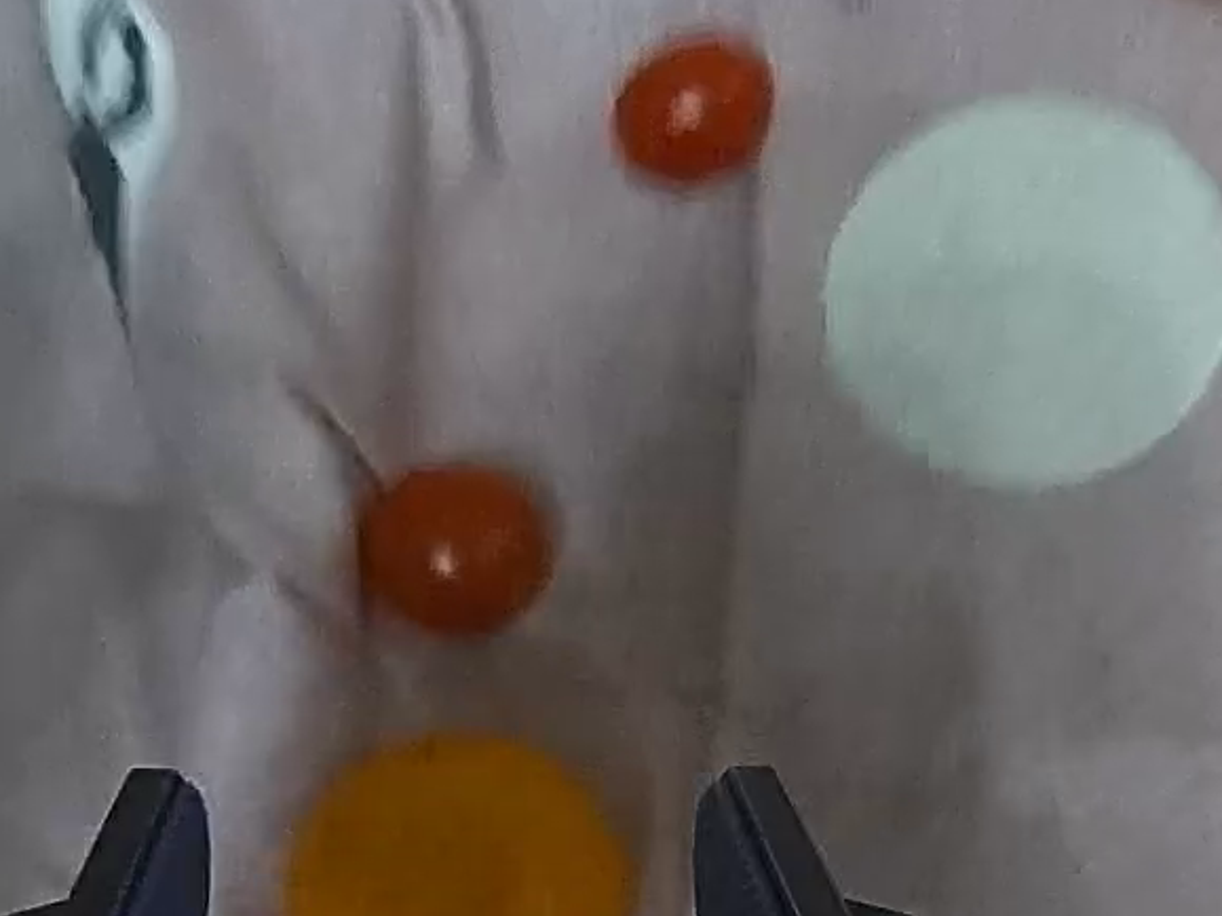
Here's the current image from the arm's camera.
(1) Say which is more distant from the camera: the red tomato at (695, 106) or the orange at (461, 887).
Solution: It would be the red tomato.
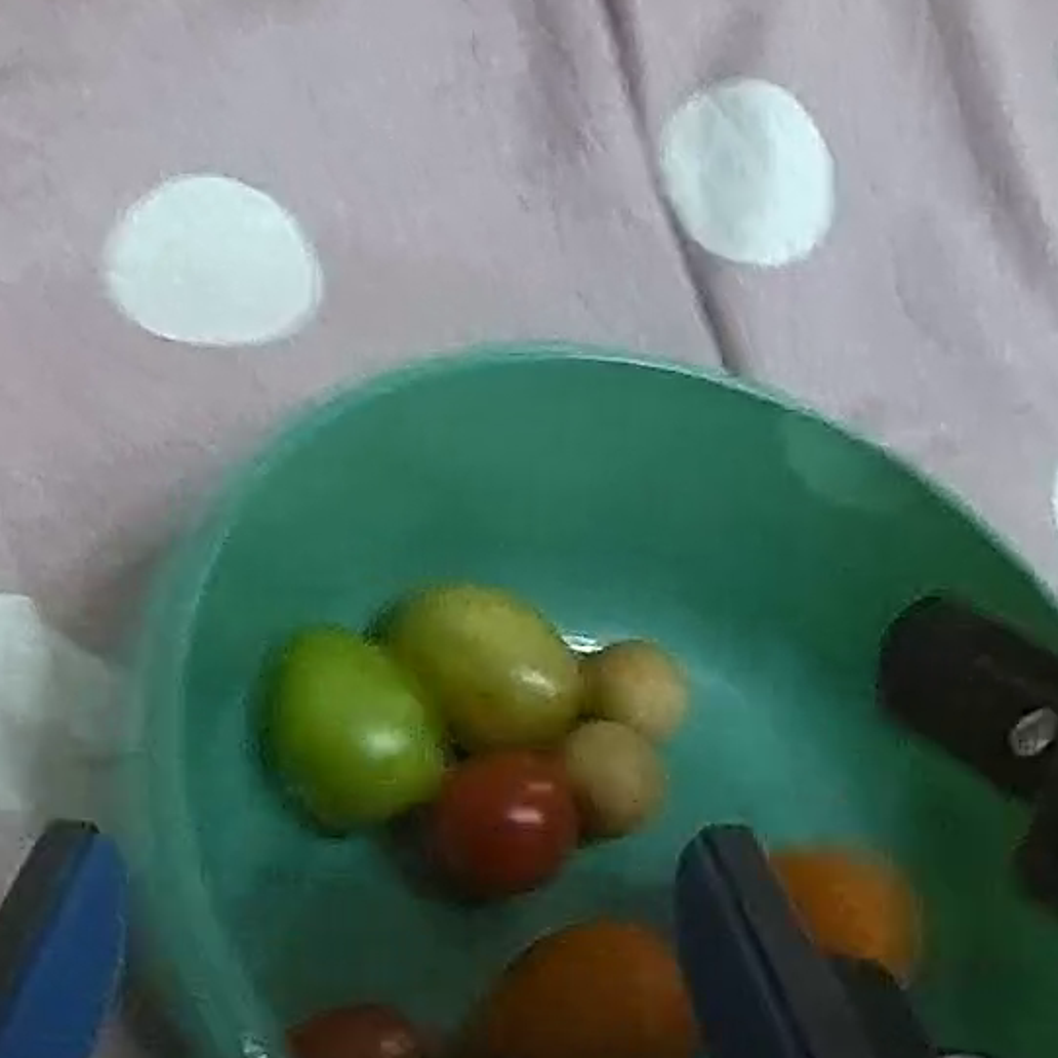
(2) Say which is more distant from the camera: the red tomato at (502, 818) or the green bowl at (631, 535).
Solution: It would be the green bowl.
